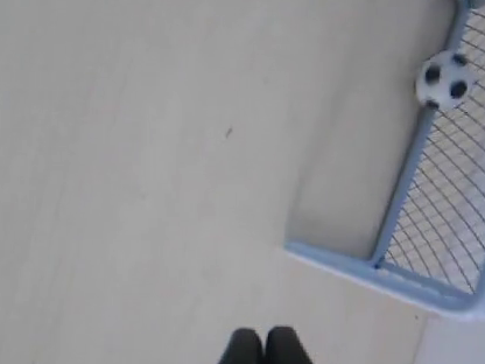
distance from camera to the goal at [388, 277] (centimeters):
29
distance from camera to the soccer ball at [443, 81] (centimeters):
38
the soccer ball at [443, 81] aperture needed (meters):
0.03
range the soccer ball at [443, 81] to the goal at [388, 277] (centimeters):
16
